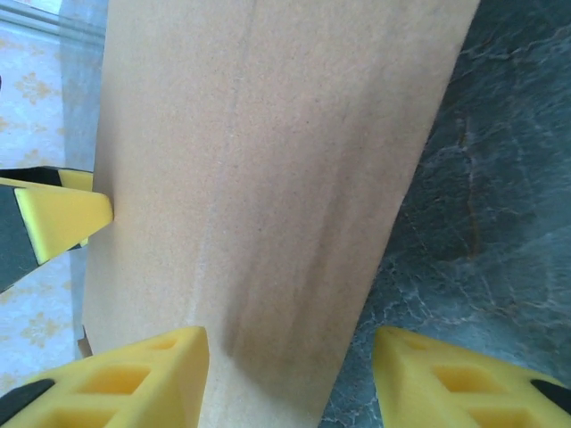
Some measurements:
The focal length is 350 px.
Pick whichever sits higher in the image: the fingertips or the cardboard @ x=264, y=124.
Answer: The cardboard @ x=264, y=124 is higher in the image.
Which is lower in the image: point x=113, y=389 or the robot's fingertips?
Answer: In the image, point x=113, y=389 appears lower than the robot's fingertips.
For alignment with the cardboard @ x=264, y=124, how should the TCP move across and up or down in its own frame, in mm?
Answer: Shift 7 mm to the left and 51 mm up.
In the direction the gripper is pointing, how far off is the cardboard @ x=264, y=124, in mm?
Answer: 32 mm in the pointing direction.
